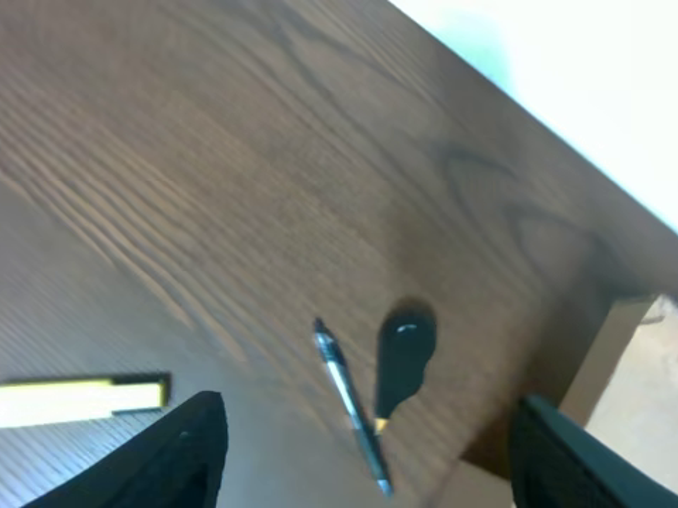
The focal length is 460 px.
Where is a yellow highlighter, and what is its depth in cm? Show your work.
Position in the image: (31, 402)
Edges: (74, 380), (77, 420)
Size in the image = √((77 - 74)² + (420 - 380)²) = 40 px
Physical size ≈ 2.7 cm
Distance = focal length × physical size / size in the image = 460 × 2.7 / 40 = 31.1 cm
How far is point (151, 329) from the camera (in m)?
0.34
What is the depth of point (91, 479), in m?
0.06
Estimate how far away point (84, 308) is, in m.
0.34
